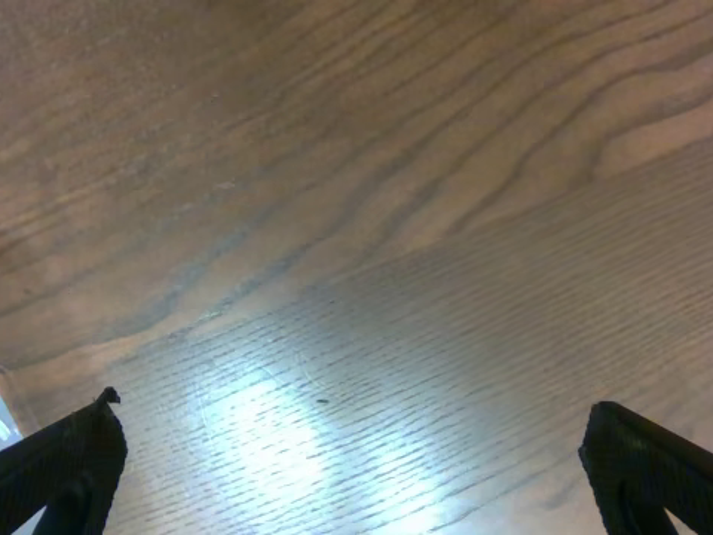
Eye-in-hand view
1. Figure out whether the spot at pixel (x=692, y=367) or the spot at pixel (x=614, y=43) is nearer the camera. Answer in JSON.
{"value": "spot at pixel (x=614, y=43)"}
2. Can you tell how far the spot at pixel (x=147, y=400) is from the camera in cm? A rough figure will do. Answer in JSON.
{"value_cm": 25}
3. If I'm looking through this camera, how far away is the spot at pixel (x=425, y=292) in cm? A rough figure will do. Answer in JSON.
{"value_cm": 25}
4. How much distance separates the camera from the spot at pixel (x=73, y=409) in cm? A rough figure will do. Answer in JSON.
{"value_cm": 25}
